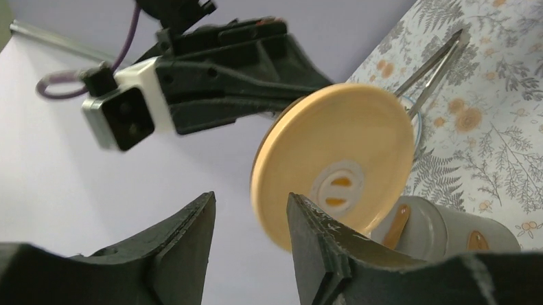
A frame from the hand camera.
Q: True or false: from the camera, it is false that the canister is right of the round orange lid?
Options: true | false
A: false
Q: A helper must lay a rope straight from the camera to one object. Which requires the longest rope, the canister or the round orange lid?
Options: the canister | the round orange lid
A: the canister
Q: Spin the picture half a turn in its own plane. Which side of the round orange lid is the canister on then, right or left?
Options: left | right
A: left
